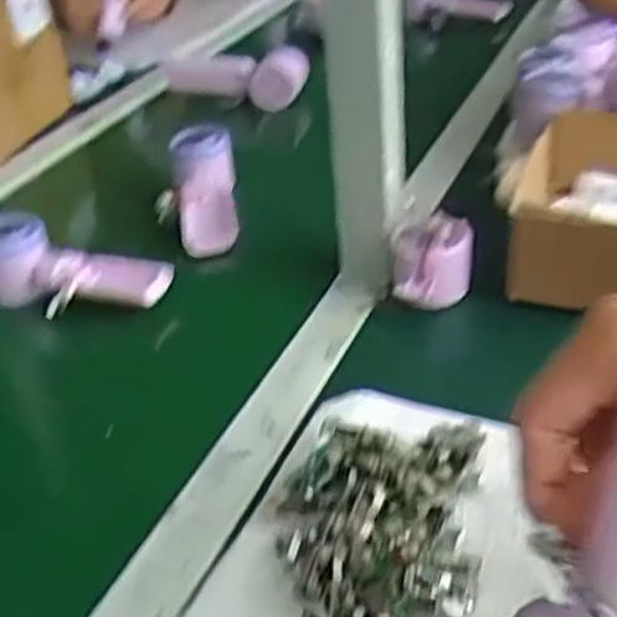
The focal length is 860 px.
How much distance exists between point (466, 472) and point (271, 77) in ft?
2.03

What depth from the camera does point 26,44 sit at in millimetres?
934

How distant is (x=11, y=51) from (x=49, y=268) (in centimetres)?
37.1

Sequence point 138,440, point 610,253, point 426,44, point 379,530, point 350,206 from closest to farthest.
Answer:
point 379,530 → point 610,253 → point 350,206 → point 138,440 → point 426,44

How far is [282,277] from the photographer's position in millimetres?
740

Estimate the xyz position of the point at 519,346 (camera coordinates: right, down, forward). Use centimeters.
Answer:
(15.5, 2.9, 64.4)

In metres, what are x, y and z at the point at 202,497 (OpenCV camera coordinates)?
(-0.060, 0.107, 0.484)

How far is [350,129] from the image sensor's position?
2.095 ft

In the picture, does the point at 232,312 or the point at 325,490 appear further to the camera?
the point at 232,312

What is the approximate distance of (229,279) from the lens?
728 mm

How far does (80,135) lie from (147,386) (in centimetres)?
37.3

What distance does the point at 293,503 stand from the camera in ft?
1.48

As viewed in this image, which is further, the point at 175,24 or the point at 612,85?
the point at 175,24

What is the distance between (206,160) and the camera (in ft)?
2.61

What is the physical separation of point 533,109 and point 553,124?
0.070 feet

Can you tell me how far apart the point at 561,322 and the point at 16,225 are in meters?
0.42

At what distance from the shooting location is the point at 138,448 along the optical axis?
0.82 meters

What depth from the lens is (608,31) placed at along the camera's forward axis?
84.1cm

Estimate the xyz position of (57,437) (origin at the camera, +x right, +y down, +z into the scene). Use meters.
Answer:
(-0.244, 0.126, 0.828)

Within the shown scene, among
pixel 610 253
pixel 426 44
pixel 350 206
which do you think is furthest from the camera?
pixel 426 44

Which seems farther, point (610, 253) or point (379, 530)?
point (610, 253)

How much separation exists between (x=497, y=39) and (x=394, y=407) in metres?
0.85

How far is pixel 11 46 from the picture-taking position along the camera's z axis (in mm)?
927
